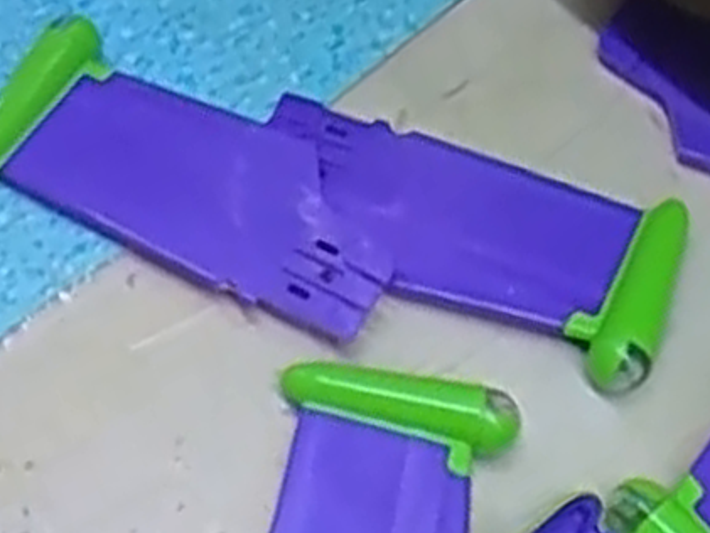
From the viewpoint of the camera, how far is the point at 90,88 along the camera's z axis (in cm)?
28.5

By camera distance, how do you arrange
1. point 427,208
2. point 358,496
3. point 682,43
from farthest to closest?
point 682,43
point 427,208
point 358,496

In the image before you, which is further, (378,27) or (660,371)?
(378,27)

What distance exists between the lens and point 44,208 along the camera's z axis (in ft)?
0.91

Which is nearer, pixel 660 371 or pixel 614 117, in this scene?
pixel 660 371

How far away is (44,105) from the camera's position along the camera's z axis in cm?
28.2

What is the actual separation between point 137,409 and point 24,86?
0.07 metres

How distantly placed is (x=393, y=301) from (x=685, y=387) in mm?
61

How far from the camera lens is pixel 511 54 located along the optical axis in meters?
0.31

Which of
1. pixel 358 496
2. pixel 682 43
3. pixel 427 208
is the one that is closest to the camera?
pixel 358 496

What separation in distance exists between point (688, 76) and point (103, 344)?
142mm

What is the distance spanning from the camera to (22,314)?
26.7 centimetres

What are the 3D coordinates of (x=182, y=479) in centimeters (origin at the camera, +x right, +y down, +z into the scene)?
(-3.2, 4.0, 25.1)

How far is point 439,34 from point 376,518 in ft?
0.39

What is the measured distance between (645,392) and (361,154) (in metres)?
0.08

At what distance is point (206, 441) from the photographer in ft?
0.84

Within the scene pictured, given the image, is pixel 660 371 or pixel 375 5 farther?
pixel 375 5

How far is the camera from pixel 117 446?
254 mm

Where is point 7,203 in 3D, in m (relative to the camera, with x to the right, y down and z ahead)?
(-0.071, -0.013, 0.277)

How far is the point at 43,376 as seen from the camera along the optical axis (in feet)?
0.85

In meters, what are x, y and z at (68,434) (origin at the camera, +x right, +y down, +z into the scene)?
(-0.054, 0.032, 0.256)

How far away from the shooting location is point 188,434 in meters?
0.26
